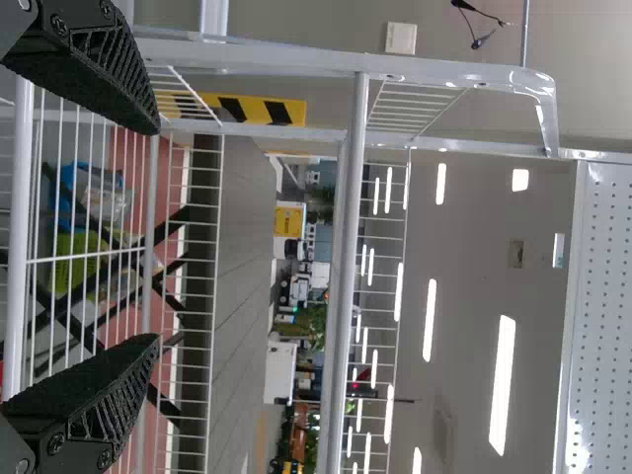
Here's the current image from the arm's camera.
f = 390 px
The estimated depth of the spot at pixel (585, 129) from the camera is 152cm.
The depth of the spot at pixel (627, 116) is 152cm.
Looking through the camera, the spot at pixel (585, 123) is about 152cm away.
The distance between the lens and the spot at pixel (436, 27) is 153cm.
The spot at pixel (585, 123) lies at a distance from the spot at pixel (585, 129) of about 2cm.
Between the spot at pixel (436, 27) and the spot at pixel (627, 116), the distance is 83cm.
